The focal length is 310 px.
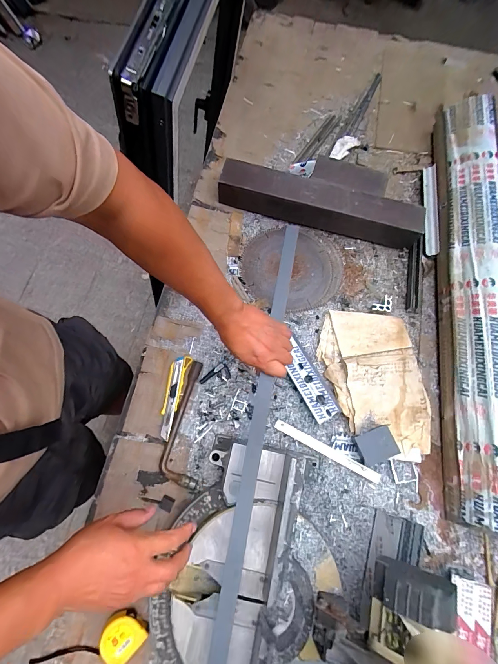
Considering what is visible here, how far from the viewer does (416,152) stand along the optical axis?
912 mm

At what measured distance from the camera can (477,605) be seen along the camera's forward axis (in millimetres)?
540

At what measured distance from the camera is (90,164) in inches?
11.20

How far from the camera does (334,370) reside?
28.52 inches

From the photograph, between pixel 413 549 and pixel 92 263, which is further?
pixel 92 263

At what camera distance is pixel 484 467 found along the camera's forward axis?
23.20 inches

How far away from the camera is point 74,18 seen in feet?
6.42

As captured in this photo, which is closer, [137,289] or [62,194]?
[62,194]

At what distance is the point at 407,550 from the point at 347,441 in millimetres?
212

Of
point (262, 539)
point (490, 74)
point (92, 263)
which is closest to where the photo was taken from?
point (262, 539)

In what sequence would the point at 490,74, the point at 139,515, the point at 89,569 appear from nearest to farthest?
the point at 89,569 < the point at 139,515 < the point at 490,74

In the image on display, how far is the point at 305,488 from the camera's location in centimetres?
63.3

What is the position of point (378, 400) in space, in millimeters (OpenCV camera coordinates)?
(290, 154, 692)

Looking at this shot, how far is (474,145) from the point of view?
81.8cm

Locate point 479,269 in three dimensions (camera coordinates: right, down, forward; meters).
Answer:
(0.529, -0.144, 0.709)

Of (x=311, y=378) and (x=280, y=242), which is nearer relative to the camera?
(x=311, y=378)

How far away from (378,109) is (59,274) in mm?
1478

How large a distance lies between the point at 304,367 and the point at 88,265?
1.25m

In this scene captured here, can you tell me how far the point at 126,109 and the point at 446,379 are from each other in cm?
76.8

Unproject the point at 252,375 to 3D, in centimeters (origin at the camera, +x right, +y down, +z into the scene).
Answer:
(0.8, 9.9, 70.8)

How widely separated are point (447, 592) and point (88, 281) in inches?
62.28

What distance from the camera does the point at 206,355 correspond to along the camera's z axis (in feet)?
2.35

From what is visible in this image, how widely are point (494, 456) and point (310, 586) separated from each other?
1.356 feet
